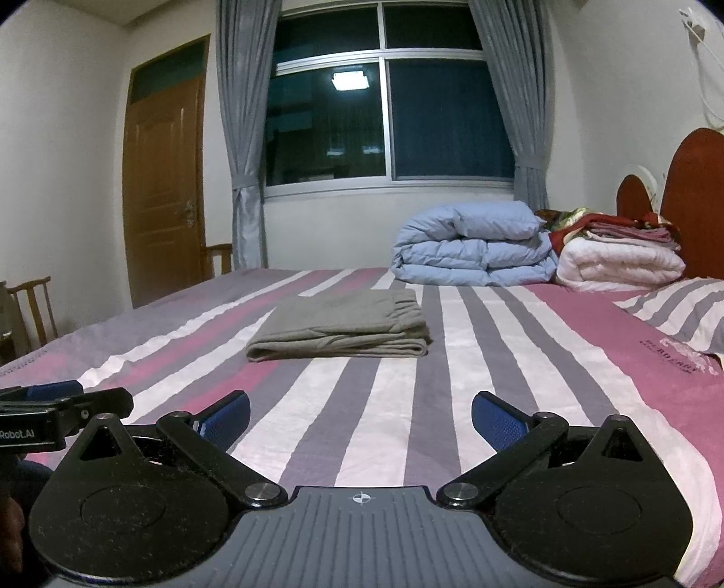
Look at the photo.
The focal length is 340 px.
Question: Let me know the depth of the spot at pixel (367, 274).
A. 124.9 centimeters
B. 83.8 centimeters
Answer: A

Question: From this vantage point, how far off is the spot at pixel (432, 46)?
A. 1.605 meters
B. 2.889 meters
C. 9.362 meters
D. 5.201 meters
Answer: A

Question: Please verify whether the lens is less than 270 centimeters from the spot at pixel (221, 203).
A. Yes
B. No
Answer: A

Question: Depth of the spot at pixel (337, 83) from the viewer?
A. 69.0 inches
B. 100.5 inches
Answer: A

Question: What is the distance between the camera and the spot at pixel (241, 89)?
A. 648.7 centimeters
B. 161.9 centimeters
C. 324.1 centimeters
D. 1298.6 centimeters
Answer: B

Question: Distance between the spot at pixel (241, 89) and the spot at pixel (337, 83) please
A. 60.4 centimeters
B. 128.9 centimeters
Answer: A

